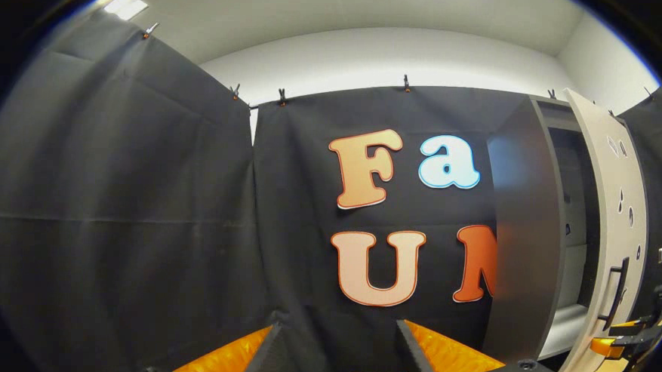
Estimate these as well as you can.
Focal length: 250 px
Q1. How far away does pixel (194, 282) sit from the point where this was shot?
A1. 0.517 m.

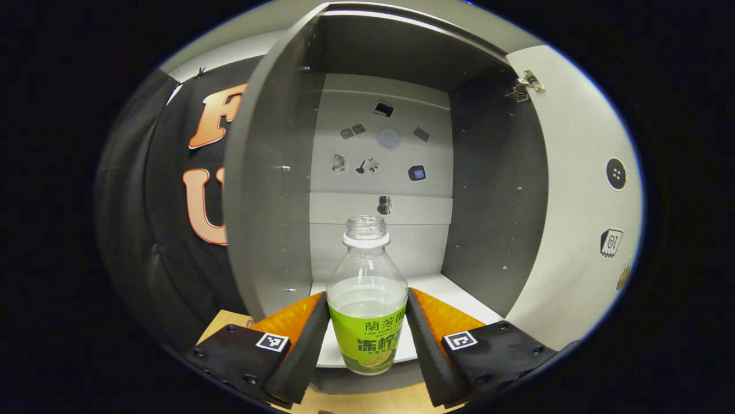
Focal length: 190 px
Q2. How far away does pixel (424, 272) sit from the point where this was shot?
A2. 0.452 m.

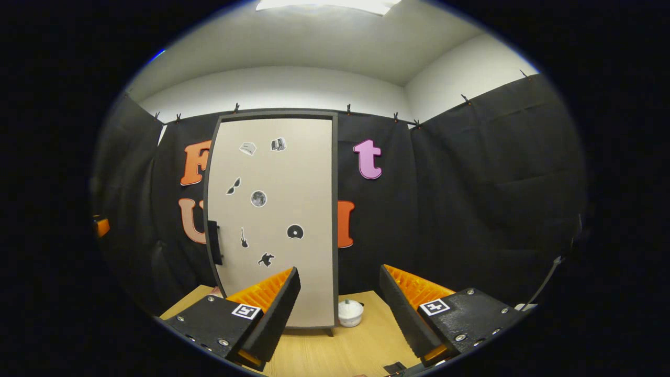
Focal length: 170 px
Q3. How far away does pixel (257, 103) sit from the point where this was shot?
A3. 1.115 m.

